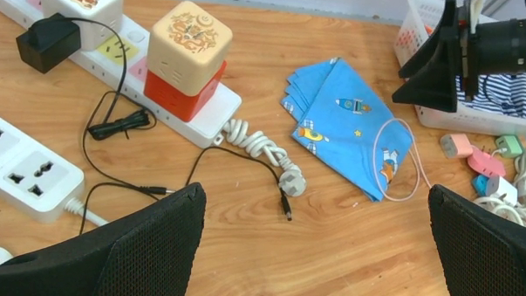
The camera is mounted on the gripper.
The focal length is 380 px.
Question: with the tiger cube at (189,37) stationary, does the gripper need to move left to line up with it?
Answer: Yes.

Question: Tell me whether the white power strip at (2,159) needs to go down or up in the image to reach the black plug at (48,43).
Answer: Up.

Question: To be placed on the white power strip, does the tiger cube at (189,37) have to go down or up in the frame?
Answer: Down.

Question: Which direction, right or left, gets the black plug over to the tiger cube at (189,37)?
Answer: Right.

